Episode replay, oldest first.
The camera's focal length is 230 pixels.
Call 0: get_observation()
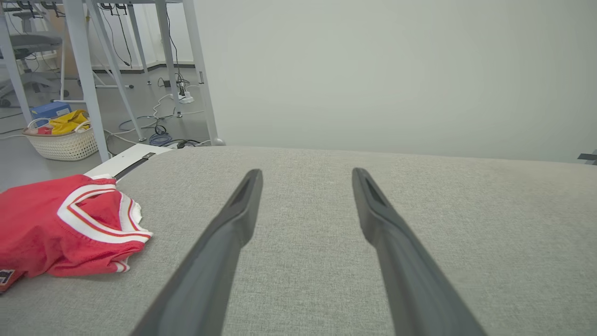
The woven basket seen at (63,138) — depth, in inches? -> 39 inches
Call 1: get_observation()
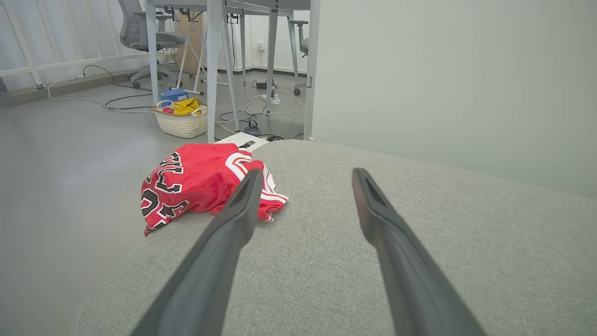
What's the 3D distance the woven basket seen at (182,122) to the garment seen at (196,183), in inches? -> 45 inches
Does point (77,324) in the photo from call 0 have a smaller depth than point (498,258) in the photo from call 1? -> yes
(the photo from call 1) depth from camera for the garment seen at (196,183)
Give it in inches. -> 12 inches
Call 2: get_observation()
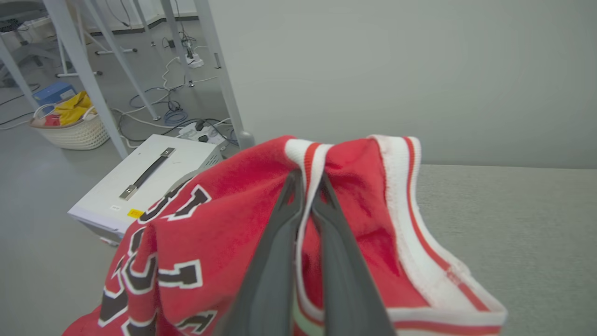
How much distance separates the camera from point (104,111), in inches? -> 31 inches
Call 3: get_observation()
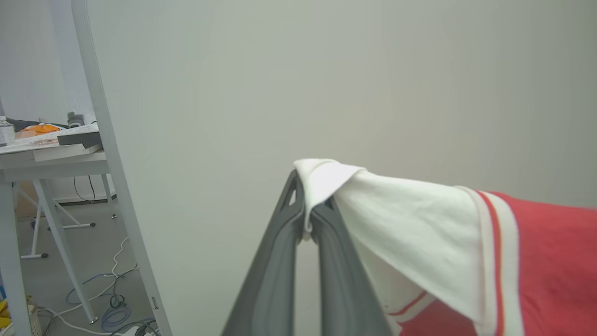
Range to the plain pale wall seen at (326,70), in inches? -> 14 inches
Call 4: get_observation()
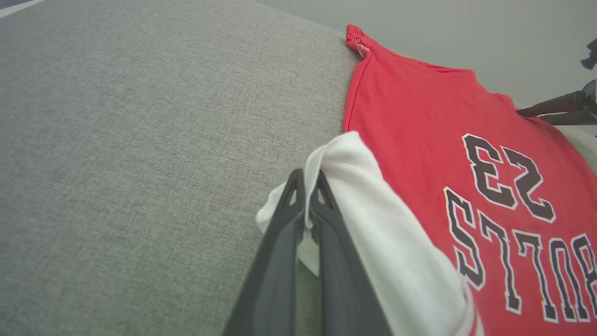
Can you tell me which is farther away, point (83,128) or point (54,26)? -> point (54,26)
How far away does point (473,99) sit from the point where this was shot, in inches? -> 11 inches
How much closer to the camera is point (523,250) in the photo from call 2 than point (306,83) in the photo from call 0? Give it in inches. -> 15 inches
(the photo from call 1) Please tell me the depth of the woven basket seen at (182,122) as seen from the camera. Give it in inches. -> 50 inches
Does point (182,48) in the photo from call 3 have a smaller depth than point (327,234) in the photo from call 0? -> no
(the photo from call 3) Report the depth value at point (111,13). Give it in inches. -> 13 inches
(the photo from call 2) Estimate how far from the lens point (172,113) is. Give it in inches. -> 46 inches
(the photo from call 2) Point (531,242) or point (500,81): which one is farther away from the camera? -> point (500,81)
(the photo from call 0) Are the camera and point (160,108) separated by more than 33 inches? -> yes
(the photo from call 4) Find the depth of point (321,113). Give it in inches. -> 8 inches
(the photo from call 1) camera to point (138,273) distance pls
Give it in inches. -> 10 inches
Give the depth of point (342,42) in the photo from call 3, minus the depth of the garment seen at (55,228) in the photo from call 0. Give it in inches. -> 5 inches
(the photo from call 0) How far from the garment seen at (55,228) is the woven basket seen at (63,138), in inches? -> 45 inches
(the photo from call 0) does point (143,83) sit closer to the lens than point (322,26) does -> no
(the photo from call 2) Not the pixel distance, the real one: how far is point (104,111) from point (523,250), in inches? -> 44 inches
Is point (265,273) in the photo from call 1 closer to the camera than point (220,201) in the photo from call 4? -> no
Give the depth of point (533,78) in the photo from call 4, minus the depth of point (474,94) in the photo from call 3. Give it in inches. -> 6 inches
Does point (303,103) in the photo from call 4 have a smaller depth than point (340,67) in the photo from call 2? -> yes
